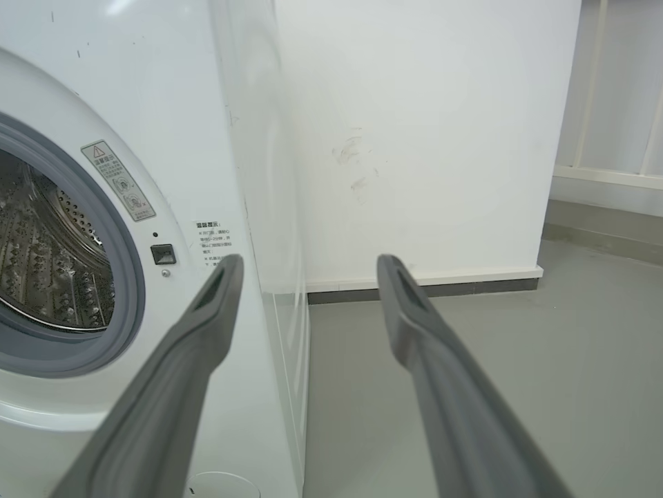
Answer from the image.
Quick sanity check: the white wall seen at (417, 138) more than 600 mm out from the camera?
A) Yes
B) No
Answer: A
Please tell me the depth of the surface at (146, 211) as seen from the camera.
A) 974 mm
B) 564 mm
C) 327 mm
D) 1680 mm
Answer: C
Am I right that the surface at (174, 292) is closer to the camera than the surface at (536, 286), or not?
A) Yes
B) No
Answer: A
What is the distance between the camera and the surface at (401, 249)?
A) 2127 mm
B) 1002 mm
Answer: B
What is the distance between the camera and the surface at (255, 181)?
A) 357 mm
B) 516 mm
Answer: A
